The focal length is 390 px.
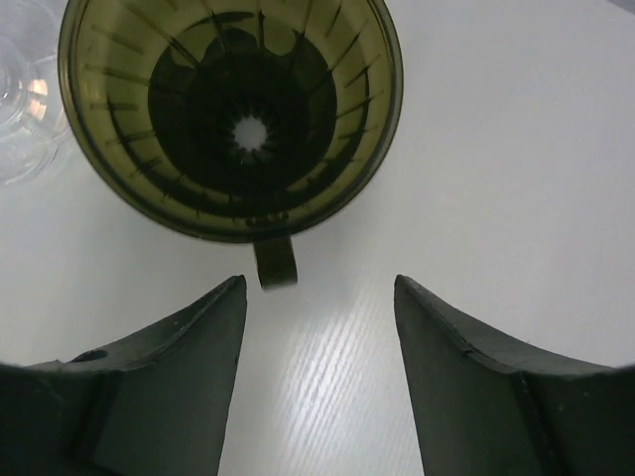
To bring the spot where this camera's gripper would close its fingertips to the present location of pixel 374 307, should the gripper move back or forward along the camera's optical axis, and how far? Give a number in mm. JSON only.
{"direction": "forward", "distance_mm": 68}

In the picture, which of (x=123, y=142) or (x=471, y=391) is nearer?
(x=471, y=391)

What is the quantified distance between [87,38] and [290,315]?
14.9cm

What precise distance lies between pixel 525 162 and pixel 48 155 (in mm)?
258

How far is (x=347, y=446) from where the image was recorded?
217 millimetres

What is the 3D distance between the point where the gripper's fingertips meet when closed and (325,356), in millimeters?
80

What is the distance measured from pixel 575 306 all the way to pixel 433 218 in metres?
0.108

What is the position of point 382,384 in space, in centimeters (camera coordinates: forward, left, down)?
(21.9, -3.4, 8.2)

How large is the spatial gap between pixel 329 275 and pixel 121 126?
123mm

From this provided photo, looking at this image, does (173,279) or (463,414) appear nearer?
(463,414)

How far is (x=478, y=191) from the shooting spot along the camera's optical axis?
22.4cm

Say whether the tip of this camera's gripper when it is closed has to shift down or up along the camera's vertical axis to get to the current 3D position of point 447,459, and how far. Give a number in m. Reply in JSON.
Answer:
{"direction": "down", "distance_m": 0.031}

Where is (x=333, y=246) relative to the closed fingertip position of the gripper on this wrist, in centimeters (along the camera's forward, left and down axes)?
(6.3, -0.8, -1.4)

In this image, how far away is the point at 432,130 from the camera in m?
0.218

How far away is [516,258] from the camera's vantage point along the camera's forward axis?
9.01 inches

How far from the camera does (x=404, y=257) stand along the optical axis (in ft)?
0.717

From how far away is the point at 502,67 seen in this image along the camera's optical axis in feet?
0.733

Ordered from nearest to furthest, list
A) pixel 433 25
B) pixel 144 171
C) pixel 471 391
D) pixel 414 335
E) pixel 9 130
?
pixel 471 391
pixel 414 335
pixel 144 171
pixel 9 130
pixel 433 25

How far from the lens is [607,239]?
237mm

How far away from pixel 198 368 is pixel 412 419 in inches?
6.80

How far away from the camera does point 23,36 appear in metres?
0.185

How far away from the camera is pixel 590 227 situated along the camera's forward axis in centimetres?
23.5

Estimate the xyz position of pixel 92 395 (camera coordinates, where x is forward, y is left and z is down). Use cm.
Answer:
(4.9, 2.9, 2.0)

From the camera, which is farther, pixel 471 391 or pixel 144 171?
pixel 144 171

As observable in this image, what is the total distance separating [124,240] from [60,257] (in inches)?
1.26

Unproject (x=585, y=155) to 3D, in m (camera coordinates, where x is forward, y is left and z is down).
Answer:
(0.233, -0.160, -0.052)

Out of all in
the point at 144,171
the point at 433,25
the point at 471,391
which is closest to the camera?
the point at 471,391
